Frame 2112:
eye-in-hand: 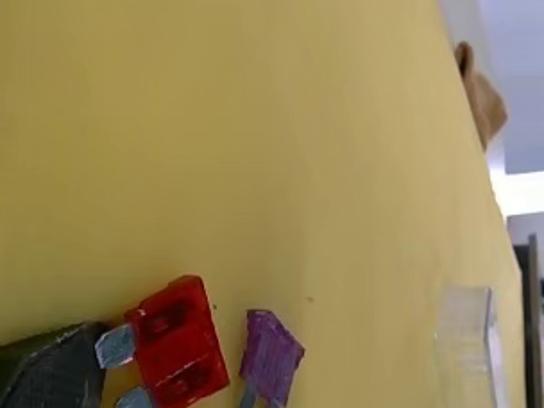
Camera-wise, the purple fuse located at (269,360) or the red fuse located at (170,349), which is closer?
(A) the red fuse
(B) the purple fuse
A
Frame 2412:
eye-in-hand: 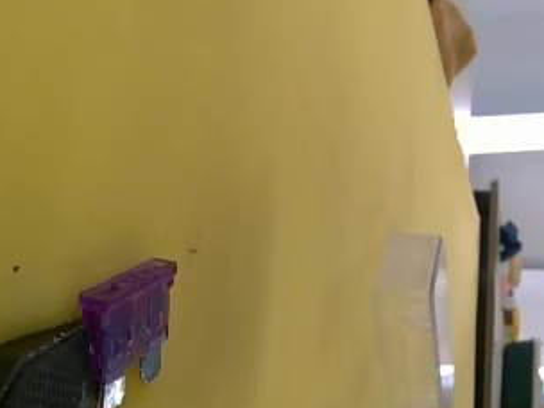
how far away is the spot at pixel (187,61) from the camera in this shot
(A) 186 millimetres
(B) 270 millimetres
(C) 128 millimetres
C
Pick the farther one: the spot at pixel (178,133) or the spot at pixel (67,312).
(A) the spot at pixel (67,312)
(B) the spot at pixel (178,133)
B
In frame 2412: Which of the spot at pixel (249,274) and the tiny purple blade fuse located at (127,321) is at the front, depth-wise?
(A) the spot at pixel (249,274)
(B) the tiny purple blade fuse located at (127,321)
B
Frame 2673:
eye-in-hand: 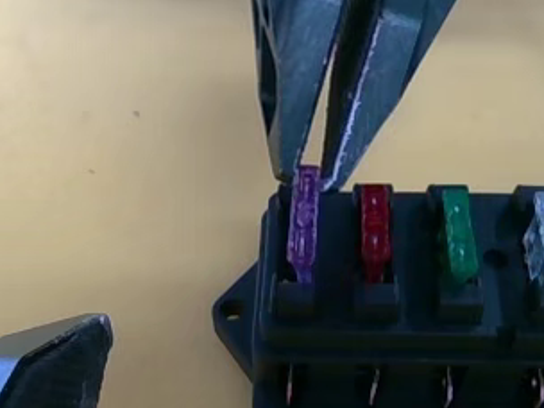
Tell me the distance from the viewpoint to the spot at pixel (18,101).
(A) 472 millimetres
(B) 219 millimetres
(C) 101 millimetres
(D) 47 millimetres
B
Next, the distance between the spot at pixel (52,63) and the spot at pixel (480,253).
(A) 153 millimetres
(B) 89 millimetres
A
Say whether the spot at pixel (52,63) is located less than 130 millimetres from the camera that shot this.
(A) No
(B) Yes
A
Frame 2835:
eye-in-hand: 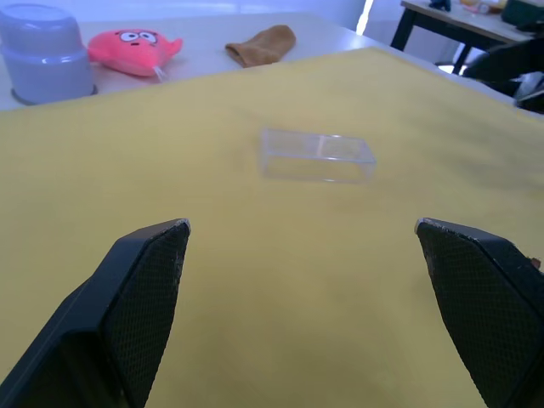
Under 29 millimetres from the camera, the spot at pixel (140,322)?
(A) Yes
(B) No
B
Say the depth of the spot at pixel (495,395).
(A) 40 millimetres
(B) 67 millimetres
B
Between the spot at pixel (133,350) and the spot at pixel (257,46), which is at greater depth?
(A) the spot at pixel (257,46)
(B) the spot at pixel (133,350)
A
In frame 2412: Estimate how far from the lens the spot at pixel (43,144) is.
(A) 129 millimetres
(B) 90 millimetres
B
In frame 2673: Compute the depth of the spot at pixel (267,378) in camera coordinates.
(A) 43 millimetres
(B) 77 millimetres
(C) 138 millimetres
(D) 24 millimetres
C
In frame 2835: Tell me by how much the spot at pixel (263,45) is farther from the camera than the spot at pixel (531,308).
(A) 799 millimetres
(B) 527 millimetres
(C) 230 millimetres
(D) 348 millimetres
B
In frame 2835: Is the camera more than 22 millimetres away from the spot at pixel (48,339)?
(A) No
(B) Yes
B
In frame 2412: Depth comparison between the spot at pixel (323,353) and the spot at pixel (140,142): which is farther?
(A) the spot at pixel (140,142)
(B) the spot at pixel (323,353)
B
